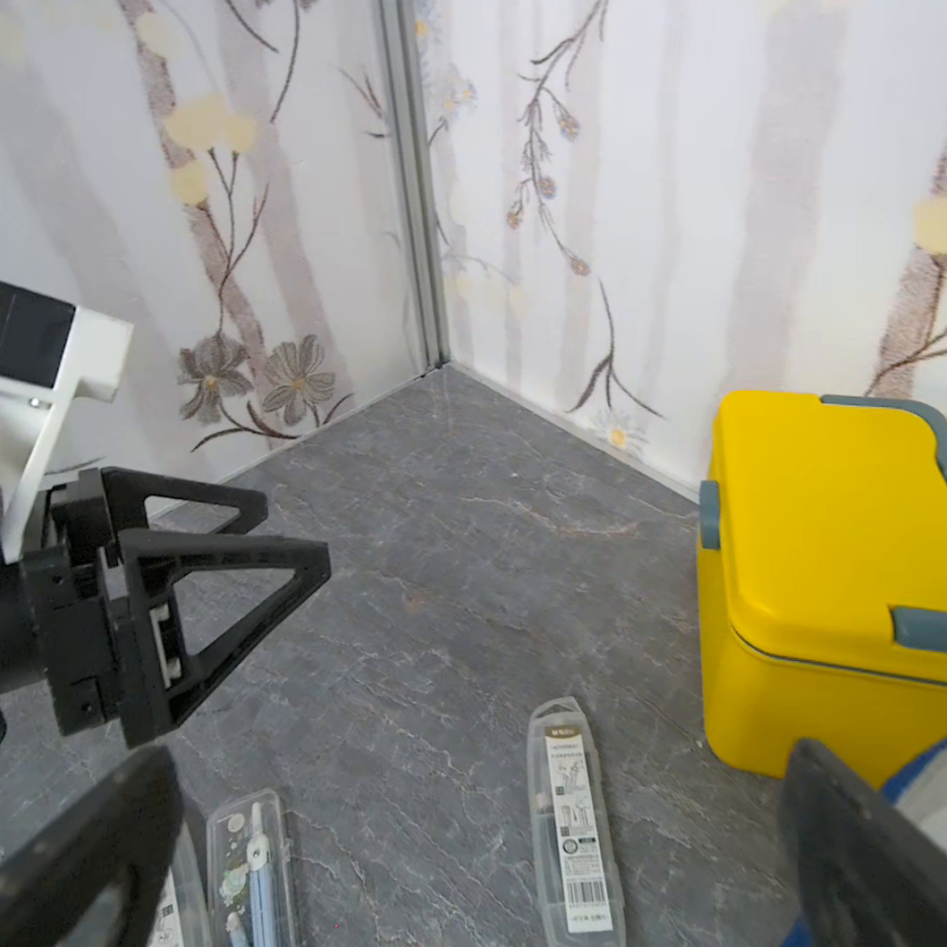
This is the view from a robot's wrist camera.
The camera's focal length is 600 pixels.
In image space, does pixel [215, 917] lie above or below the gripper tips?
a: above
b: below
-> b
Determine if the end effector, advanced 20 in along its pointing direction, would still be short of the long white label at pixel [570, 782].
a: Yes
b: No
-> b
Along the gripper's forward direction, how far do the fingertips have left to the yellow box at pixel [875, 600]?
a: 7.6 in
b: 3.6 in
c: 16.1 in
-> a
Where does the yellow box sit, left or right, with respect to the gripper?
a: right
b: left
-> a
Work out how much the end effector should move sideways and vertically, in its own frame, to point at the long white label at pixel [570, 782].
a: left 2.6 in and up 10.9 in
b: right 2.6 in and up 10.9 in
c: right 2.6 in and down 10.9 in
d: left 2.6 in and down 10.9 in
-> c
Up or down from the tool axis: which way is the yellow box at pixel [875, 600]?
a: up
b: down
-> b
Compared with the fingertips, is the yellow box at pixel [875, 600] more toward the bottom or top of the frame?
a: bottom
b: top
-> b
